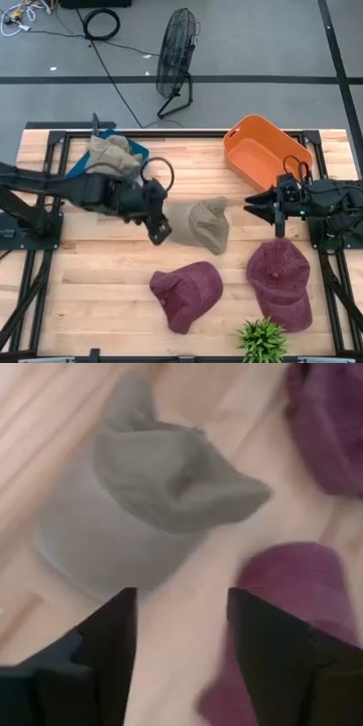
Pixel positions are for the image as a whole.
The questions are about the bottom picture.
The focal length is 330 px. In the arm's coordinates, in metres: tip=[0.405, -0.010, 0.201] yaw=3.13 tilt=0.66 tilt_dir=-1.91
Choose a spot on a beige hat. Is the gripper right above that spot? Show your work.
Beige hat: at (143, 514)
Going straight down, the gripper lands at: (113, 626)
Error right in the picture ≈ 0.016 m
Error up in the picture ≈ 0.090 m
Picture right, in the arm's axes = (cos(yaw), sin(yaw)) = (cos(3.13), sin(3.13)) = (-1.000, 0.012)
Picture up, in the arm's axes = (-sin(yaw), cos(yaw)) = (-0.012, -1.000)
Move = error right · picture right + error up · picture up = 0.016 · (-1.000, 0.012) + 0.090 · (-0.012, -1.000) = (-0.017, -0.090) m
Goal = tip + move = (0.405, -0.010) + (-0.017, -0.090) = (0.388, -0.100) m
Length of the move = √((-0.017)² + (-0.090)²) = 0.092 m
Lined up (within 0.02 m)? 0.092 ≥ 0.02, so no
